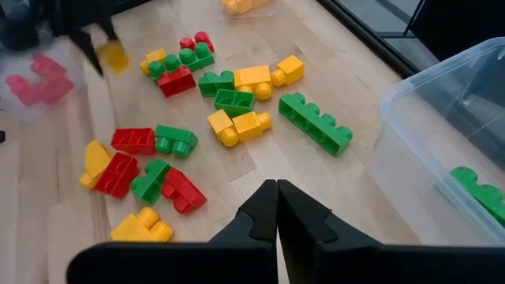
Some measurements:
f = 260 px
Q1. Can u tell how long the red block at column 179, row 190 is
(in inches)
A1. 2.6 in

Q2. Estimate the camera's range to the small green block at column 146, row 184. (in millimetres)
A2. 367 mm

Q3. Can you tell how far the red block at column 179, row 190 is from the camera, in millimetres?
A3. 359 mm

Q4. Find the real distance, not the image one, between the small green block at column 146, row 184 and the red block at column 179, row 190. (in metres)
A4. 0.052 m

